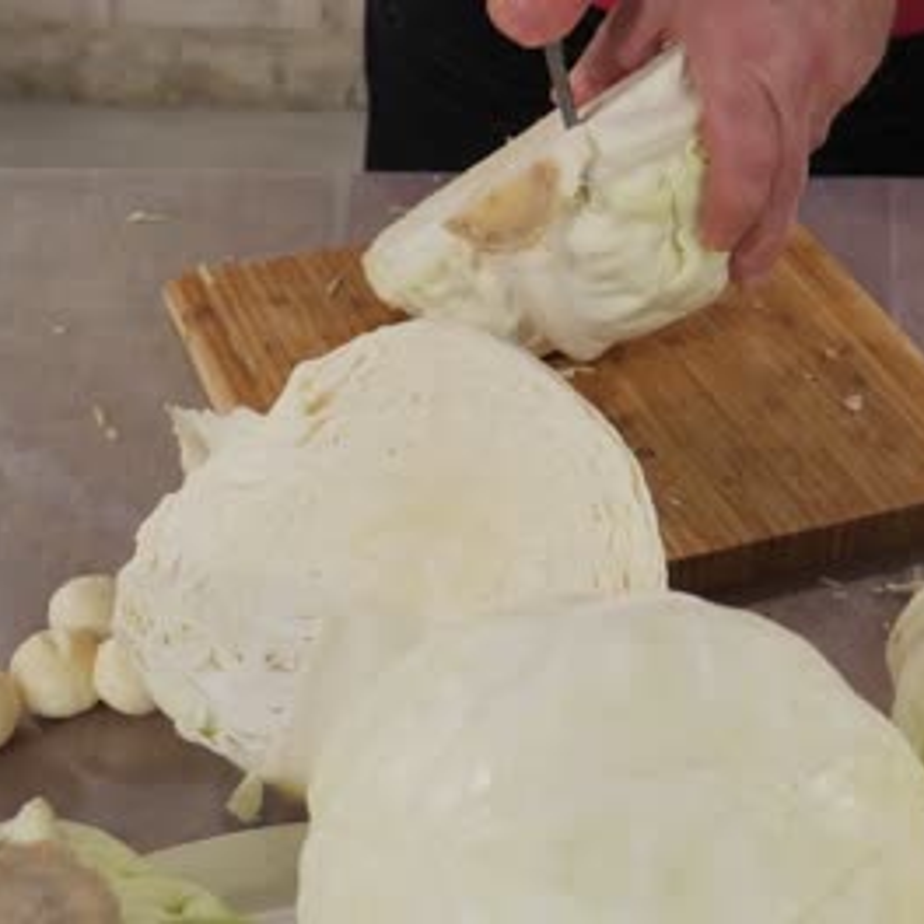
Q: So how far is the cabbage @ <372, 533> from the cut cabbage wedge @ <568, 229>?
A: about 30 centimetres
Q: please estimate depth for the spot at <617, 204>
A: about 124 centimetres
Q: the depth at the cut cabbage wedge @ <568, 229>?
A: about 125 centimetres
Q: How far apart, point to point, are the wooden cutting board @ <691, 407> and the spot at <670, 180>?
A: about 13 centimetres
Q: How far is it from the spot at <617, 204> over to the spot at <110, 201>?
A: about 37 centimetres
